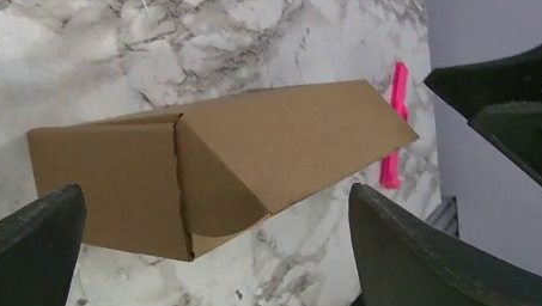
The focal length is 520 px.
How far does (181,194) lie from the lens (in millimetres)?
185

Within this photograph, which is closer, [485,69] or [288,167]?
[288,167]

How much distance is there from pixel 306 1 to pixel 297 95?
232 mm

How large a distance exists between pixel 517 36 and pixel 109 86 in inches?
25.52

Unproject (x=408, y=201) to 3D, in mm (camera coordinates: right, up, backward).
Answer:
(176, -62, -685)

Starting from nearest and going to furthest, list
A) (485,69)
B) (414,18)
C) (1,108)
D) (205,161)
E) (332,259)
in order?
(205,161) → (1,108) → (485,69) → (332,259) → (414,18)

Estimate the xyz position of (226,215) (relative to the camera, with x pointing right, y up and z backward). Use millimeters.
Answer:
(-15, -21, -177)

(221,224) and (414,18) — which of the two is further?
(414,18)

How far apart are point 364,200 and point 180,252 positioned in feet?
0.28

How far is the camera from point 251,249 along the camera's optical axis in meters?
0.38

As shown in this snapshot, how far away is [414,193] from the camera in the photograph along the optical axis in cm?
70.4

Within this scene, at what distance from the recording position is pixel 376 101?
0.31 m

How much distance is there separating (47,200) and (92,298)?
0.511 feet

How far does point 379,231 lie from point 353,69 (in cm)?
43.6

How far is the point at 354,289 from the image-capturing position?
21.32 inches

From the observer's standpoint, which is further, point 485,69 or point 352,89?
point 485,69

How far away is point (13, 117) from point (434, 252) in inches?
7.71

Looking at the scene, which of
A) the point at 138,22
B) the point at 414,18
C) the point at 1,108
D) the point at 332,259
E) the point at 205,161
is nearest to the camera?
the point at 205,161

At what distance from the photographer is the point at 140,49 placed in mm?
288

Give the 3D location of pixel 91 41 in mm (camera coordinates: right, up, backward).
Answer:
(-93, 58, -260)

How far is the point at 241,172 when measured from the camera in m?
0.17

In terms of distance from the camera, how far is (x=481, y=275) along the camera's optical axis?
3.33 inches

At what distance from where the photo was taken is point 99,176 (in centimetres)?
20.7
